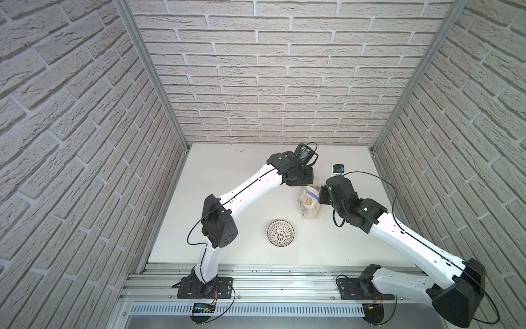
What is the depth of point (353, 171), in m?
0.67
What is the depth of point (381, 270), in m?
0.65
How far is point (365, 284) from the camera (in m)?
0.66
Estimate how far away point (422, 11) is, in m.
0.73
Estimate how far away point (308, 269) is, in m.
1.12
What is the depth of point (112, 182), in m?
0.68
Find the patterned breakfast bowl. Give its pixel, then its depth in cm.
(280, 233), 87.9 cm
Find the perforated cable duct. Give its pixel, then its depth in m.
(184, 309), 0.712 m
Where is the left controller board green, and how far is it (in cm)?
(199, 308), 73.3 cm
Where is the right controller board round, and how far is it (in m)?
(374, 313), 0.703 m
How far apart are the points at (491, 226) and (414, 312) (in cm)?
39.0
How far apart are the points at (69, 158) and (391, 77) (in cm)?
123.8
